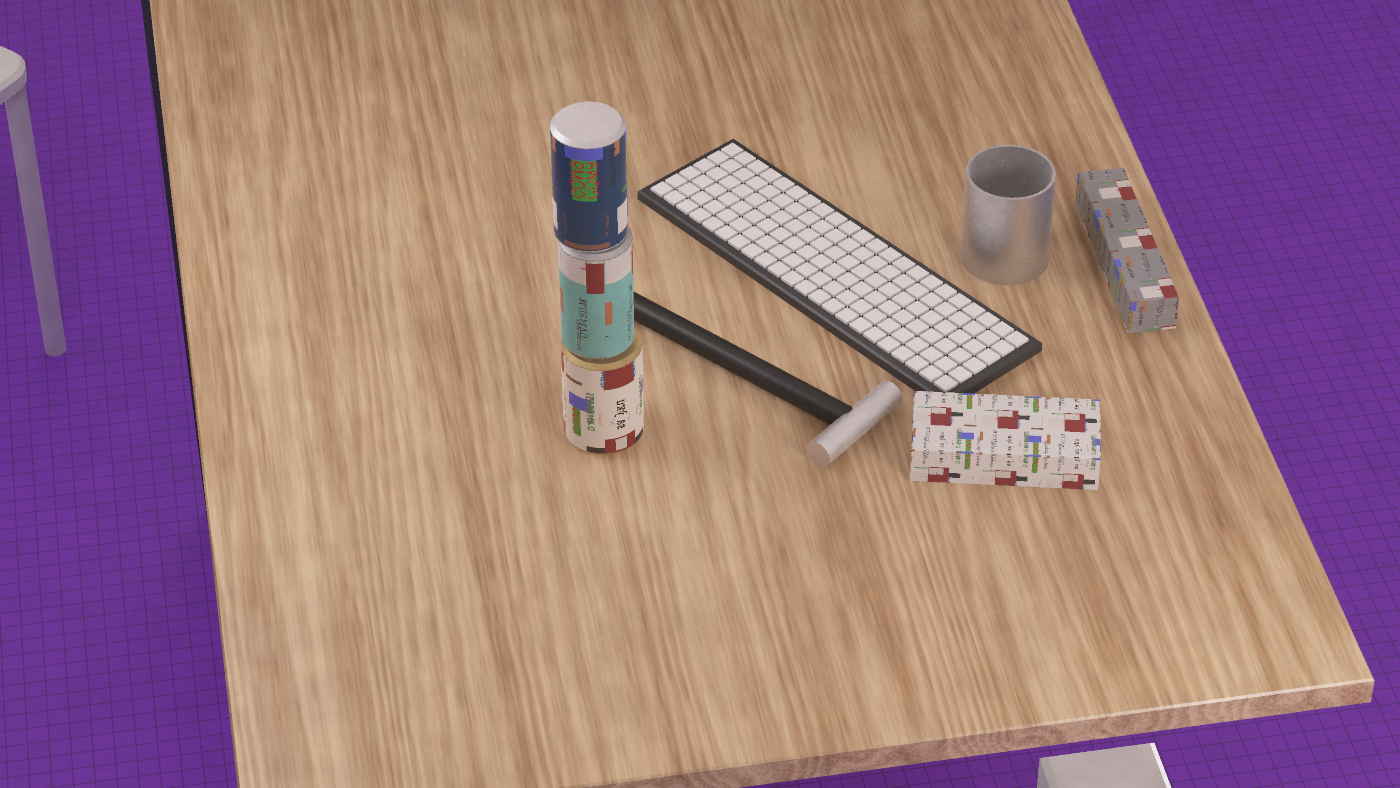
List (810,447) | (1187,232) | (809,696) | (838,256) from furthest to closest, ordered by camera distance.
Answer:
(1187,232), (838,256), (810,447), (809,696)

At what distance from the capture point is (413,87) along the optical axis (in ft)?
12.142

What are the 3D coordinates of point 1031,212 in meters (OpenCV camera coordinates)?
(0.317, -0.174, 3.401)

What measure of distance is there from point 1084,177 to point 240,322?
84.1 cm

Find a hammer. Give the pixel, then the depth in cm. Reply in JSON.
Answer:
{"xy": [777, 382], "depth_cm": 331.3}

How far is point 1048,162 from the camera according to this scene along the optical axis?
3429 mm

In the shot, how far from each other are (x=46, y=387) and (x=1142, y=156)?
5.099 ft

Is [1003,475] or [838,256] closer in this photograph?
[1003,475]

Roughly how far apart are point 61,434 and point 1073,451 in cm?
177.6

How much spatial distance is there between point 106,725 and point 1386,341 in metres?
1.748

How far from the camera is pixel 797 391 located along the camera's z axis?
330.2 cm

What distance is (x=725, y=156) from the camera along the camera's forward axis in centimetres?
358.3

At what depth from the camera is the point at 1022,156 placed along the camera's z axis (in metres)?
3.453

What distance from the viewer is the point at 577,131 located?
305.5 centimetres

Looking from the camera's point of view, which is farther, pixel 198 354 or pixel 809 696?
pixel 198 354

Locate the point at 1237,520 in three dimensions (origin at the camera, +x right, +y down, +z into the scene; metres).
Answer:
(0.485, 0.114, 3.203)

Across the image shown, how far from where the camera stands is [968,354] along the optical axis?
10.993 feet

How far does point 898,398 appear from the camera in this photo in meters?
3.304

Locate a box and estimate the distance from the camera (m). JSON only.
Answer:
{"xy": [1006, 440], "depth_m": 3.225}
